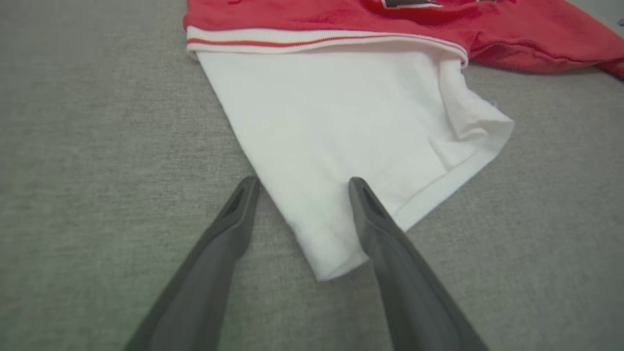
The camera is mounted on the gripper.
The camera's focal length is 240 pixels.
the white sleeve located at 341,121 depth estimate: 5 inches
distance from camera to the point at 305,156: 4 inches
Euclidean distance the point at 569,62 to the white sleeve located at 341,121: 7 inches
nearer item, the point at 184,188 vs the point at 406,303: the point at 406,303
measured depth of the point at 501,140: 5 inches
